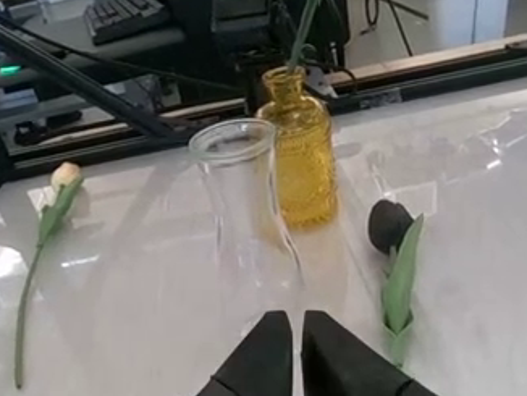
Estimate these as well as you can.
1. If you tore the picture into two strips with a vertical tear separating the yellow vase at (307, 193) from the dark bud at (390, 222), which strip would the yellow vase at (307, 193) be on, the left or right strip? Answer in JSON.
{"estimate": "left"}
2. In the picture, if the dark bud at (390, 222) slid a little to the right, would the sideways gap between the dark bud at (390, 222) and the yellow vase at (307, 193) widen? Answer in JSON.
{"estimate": "yes"}
